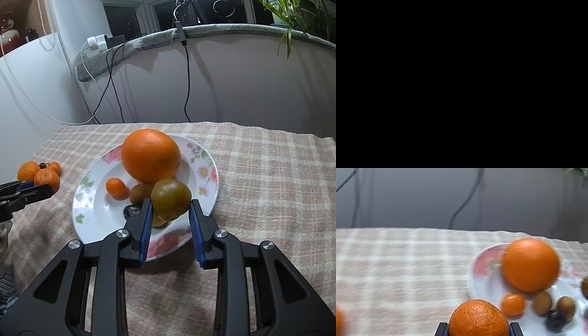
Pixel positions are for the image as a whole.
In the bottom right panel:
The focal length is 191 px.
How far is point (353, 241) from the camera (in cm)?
23.3
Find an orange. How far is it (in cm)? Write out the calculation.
Position in the image: (478, 329)
Edges: (448, 329), (509, 329)
Span in the image = 509 - 448 = 61 px
Physical span ≈ 3.6 cm
Depth = focal length × physical span / span in the image = 191 × 3.6 / 61 = 11.3 cm
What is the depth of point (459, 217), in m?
0.480
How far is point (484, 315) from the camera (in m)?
0.108
